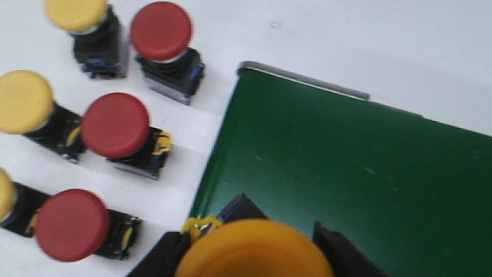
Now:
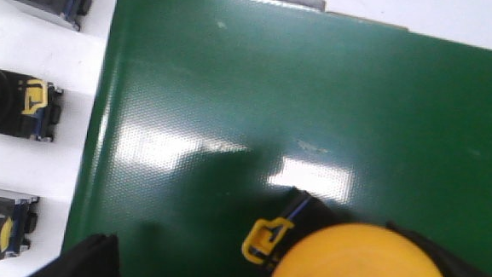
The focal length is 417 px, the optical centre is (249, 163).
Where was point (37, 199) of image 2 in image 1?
[140, 221]
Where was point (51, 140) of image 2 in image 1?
[156, 178]
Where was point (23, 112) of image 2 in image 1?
[153, 153]
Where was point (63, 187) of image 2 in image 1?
[159, 214]
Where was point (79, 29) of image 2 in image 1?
[188, 103]
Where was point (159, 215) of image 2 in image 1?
hidden
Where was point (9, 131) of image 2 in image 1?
[140, 165]
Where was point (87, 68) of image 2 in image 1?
[189, 130]
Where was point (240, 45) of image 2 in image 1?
[313, 118]
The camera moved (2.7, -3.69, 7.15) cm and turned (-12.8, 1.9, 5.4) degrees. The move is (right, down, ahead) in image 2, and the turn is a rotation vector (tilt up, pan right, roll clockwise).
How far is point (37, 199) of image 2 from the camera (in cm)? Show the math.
In image 1: (140, 221)
Lens distortion: small
With the camera's turn undone = (140, 221) rotated by (12.8, -1.9, -5.4) degrees = (128, 138)
Shift in x = 128 - 37 = 91 px
Pixels from centre = 128 - 249 = -121 px
Depth = (focal length * move right - pixels from centre * move ahead) / shift = (417 * 2.7 - (-121) * 7.15) / 91 = (1125.9 - (-865.15)) / 91 = 1991.05 / 91 = 21.9 cm
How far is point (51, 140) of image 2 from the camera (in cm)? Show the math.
In image 1: (156, 178)
Lens distortion: small
With the camera's turn undone = (156, 178) rotated by (12.8, -1.9, -5.4) degrees = (137, 93)
Shift in x = 137 - 51 = 86 px
Pixels from centre = 137 - 249 = -112 px
Depth = (focal length * move right - pixels from centre * move ahead) / shift = (417 * 2.7 - (-112) * 7.15) / 86 = (1125.9 - (-800.8)) / 86 = 1926.7 / 86 = 22.4 cm
